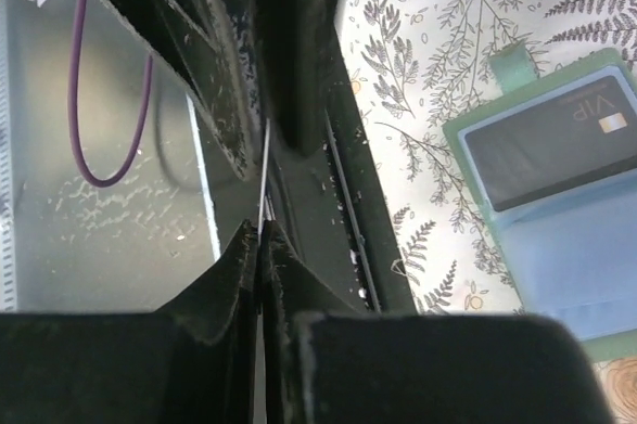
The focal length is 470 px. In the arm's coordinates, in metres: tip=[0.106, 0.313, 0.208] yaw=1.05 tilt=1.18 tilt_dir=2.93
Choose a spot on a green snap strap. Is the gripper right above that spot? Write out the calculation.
Green snap strap: pixel (513, 66)
Where the gripper would land: (441, 246)
Error right in the picture ≈ 0.055 m
Error up in the picture ≈ 0.109 m
Picture right, in the arm's axes = (cos(yaw), sin(yaw)) = (cos(1.05), sin(1.05)) = (0.498, 0.867)
Picture up, in the arm's axes = (-sin(yaw), cos(yaw)) = (-0.867, 0.498)
Move = error right × picture right + error up × picture up = 0.055 × (0.498, 0.867) + 0.109 × (-0.867, 0.498) = (-0.067, 0.102) m
Target = tip + move = (0.106, 0.313) + (-0.067, 0.102) = (0.039, 0.415) m
Length of the move = √((-0.067)² + 0.102²) = 0.122 m
Lined up (within 0.02 m)? 0.122 ≥ 0.02, so no
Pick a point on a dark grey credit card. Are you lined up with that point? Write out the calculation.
Dark grey credit card: pixel (574, 141)
Where the gripper would land: (441, 246)
Error right in the picture ≈ 0.081 m
Error up in the picture ≈ 0.057 m
Picture right, in the arm's axes = (cos(yaw), sin(yaw)) = (cos(1.05), sin(1.05)) = (0.498, 0.867)
Picture up, in the arm's axes = (-sin(yaw), cos(yaw)) = (-0.867, 0.498)
Move = error right × picture right + error up × picture up = 0.081 × (0.498, 0.867) + 0.057 × (-0.867, 0.498) = (-0.009, 0.099) m
Target = tip + move = (0.106, 0.313) + (-0.009, 0.099) = (0.097, 0.412) m
Length of the move = √((-0.009)² + 0.099²) = 0.099 m
Lined up (within 0.02 m)? 0.099 ≥ 0.02, so no
